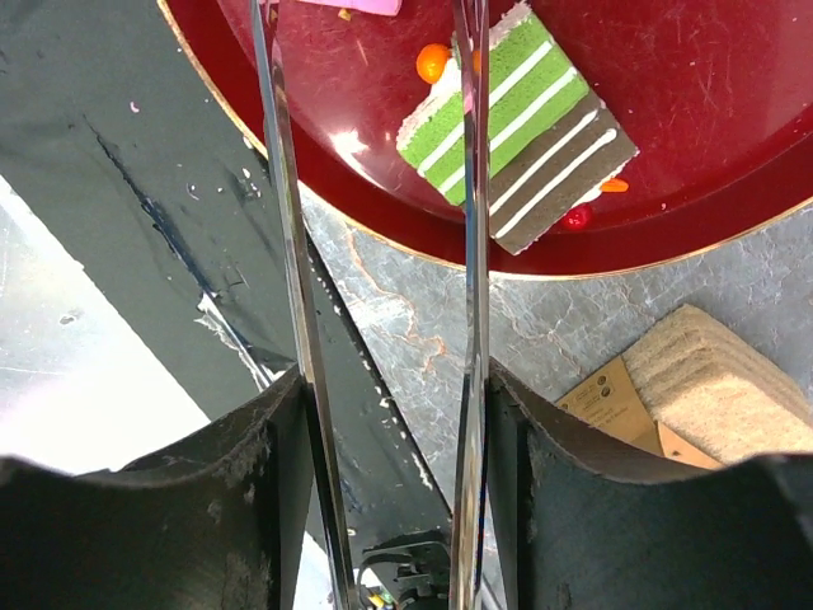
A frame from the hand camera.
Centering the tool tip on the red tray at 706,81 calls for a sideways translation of 12 cm right.
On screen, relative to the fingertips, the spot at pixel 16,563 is lower.
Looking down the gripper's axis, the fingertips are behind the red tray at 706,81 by 11 cm.
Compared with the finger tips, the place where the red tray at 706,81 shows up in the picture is higher.
